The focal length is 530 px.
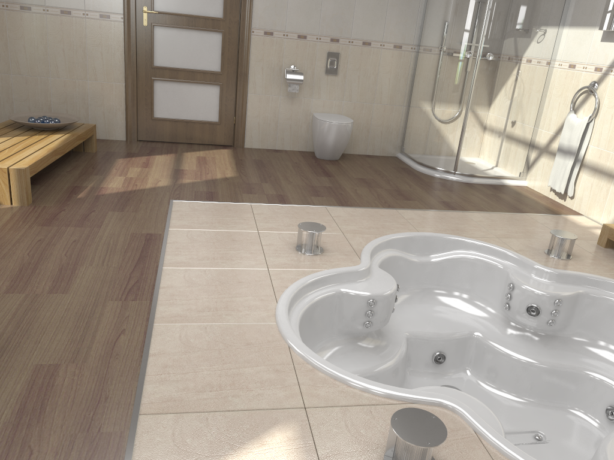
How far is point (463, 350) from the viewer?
298 cm

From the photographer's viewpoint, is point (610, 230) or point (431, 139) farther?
point (431, 139)

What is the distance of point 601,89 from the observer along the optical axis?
3.87m

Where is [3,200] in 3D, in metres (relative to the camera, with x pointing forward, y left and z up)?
(3.00, 1.71, 0.16)

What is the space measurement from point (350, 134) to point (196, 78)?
146 cm

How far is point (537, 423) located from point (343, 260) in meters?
1.27

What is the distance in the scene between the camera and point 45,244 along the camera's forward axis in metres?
2.57

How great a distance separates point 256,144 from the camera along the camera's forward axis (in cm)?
505

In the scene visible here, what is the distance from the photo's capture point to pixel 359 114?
16.8 ft

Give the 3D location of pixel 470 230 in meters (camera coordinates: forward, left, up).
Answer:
(3.39, -1.04, -0.01)

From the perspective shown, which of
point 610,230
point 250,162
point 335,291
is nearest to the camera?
point 335,291

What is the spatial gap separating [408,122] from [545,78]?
1.26 meters

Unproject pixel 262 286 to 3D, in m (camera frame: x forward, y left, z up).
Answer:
(2.38, 0.20, -0.25)

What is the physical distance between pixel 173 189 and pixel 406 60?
268 cm

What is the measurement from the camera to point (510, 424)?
2638 millimetres

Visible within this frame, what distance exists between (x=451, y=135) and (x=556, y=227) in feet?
4.32

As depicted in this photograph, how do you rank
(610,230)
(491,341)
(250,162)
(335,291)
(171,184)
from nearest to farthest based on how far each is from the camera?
(335,291) < (491,341) < (610,230) < (171,184) < (250,162)

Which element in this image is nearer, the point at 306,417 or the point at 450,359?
the point at 306,417

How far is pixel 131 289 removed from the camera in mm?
2230

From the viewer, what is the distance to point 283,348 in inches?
76.0

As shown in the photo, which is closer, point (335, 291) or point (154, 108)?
point (335, 291)

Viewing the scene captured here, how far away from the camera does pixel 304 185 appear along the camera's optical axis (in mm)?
3994

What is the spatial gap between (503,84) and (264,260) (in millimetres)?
2850
